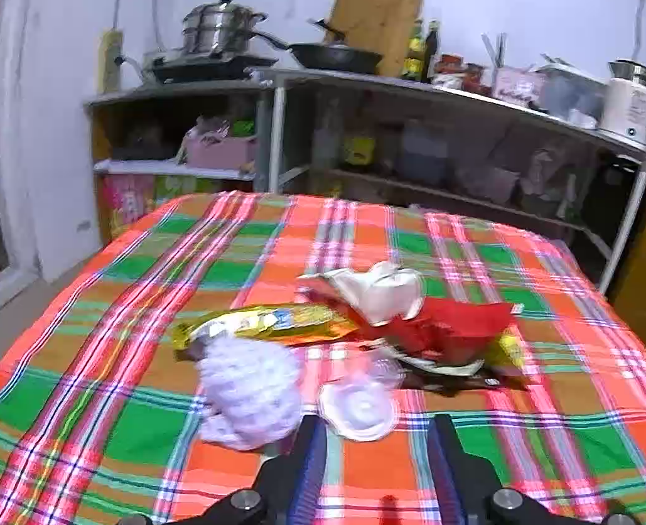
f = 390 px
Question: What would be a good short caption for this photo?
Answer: A robot gripper faces wrappers and other small items on a brightly colored table in a kitchen area.

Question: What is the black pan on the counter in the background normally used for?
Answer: It is normally used for frying or cooking food on a stove.

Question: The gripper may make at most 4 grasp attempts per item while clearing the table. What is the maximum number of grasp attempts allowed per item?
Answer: 4 attempts

Question: Can you measure point x=504, y=375 to the point at x=385, y=292?
Answer: Point x=504, y=375 and the point at x=385, y=292 are 109 millimetres apart.

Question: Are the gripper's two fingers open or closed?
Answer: The fingers are open, with a gap between them.

